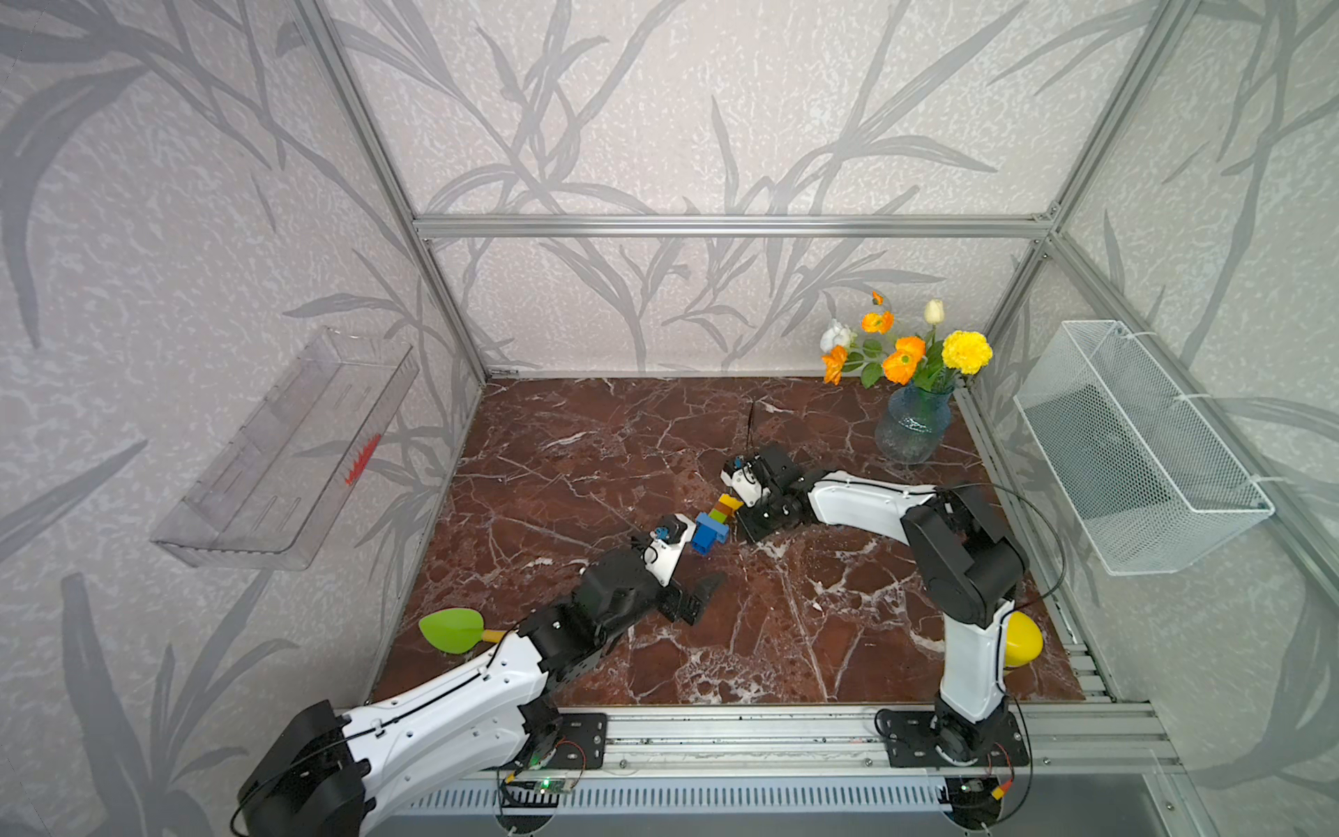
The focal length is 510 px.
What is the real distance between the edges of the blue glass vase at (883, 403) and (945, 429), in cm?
12.5
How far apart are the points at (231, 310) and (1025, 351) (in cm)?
133.2
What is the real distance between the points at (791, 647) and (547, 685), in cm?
42.3
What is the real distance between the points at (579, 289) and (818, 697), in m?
0.888
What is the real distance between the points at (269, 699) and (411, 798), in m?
0.326
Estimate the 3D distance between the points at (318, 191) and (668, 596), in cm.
77.9
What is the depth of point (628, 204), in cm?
95.1
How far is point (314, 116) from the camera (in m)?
0.747
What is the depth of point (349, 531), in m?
0.826
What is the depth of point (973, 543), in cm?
54.9
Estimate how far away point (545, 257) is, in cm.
103.2
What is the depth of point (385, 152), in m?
0.852
